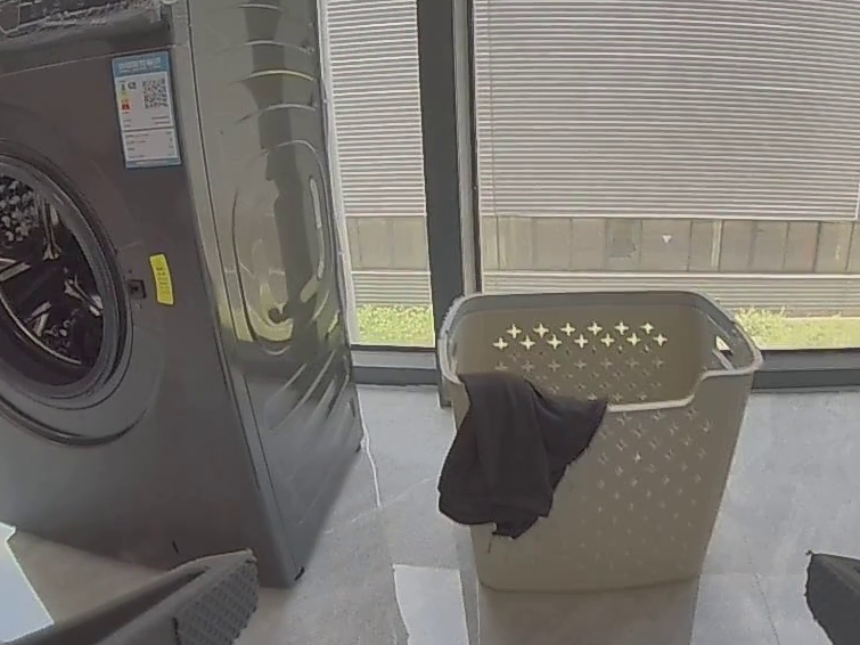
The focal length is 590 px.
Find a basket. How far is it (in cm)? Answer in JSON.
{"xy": [670, 364], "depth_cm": 89.0}
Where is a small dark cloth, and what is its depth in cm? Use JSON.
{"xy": [518, 437], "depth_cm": 60.3}
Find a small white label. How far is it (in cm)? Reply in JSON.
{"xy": [139, 78], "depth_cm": 50.3}
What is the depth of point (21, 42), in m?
0.484
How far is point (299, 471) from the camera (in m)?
0.795
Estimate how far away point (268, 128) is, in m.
0.700
